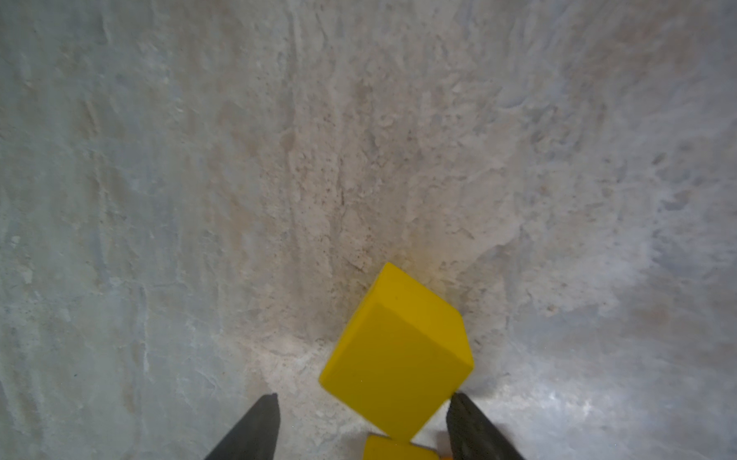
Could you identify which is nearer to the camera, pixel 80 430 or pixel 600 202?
pixel 600 202

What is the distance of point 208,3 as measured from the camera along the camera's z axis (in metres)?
0.09

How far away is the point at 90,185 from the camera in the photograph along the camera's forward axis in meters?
0.11

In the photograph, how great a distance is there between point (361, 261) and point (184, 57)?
8.8 centimetres

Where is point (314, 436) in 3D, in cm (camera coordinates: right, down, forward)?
(-2.4, 8.4, 11.5)

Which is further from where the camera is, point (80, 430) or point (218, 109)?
point (80, 430)

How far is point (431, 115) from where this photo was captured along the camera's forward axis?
0.09m

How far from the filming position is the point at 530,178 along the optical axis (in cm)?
8.3

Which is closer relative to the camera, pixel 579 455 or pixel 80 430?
pixel 579 455

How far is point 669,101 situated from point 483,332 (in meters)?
0.08

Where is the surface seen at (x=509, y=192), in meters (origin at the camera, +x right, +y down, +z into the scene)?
(0.042, -0.010, 0.084)

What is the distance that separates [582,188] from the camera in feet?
0.27

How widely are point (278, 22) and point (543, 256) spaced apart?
0.11 metres

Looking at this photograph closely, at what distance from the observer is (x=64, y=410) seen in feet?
0.48

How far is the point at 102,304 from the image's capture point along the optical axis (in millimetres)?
125

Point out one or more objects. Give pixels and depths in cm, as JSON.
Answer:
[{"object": "yellow cube", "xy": [397, 354], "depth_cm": 7.0}]

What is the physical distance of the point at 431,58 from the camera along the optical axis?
0.08 metres

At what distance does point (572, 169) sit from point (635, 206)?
19mm
